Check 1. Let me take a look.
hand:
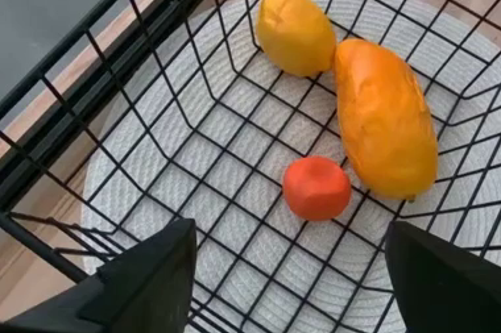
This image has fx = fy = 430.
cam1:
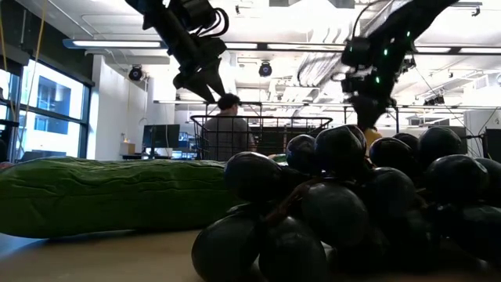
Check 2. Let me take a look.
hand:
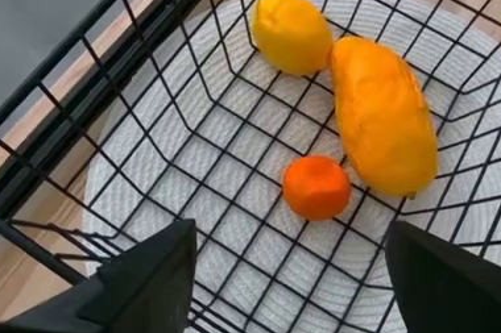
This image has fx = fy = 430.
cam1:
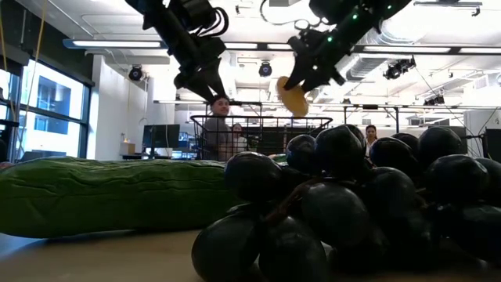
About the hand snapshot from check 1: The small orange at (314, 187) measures 4.3 cm across.
